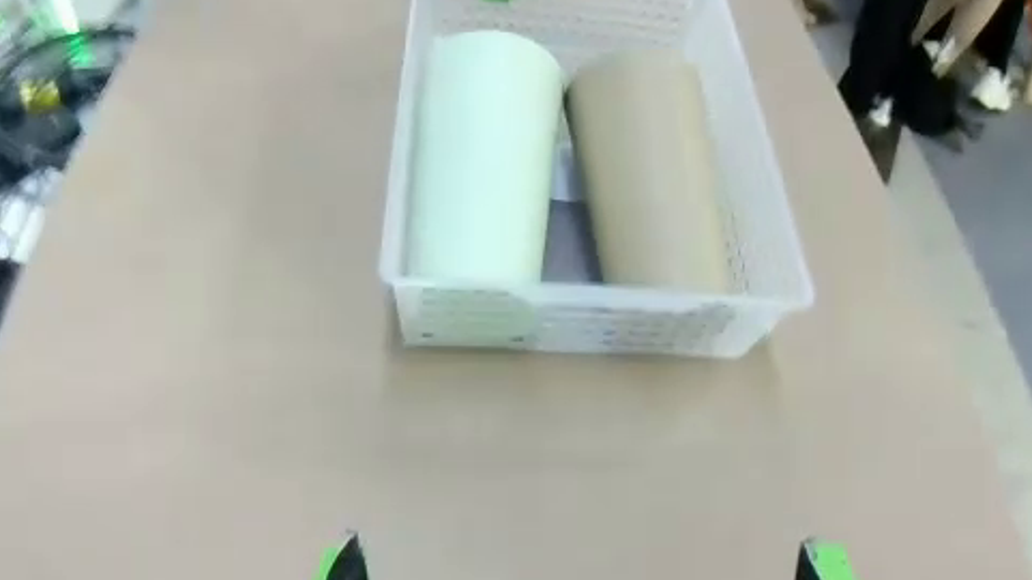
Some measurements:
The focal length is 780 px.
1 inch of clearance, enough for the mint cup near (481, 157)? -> No.
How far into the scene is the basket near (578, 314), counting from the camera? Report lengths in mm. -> 383 millimeters.
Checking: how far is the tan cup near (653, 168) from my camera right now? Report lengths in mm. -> 407 millimeters.
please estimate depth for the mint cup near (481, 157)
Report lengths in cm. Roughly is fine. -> 39 centimeters.
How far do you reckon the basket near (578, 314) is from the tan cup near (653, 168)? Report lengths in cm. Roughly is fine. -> 9 centimeters.
